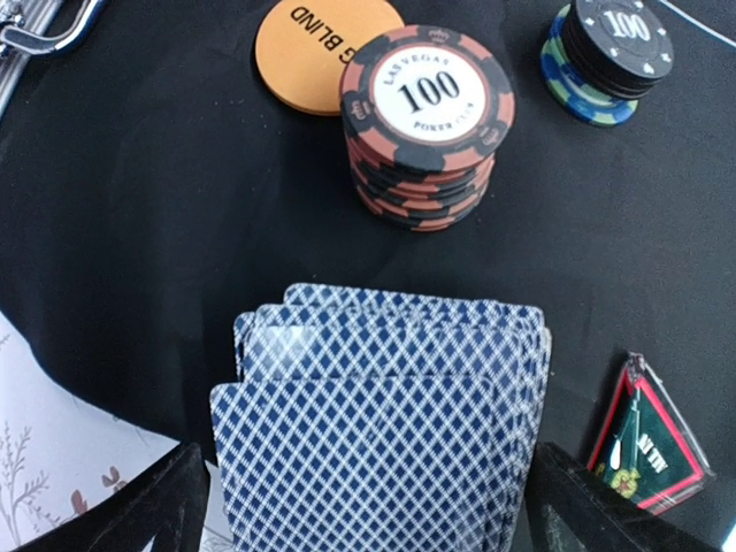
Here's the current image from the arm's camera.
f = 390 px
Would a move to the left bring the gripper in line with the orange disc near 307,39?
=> yes
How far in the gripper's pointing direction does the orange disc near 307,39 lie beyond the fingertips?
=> 6.6 cm
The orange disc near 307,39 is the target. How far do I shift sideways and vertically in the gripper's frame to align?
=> left: 1.8 cm and up: 10.6 cm
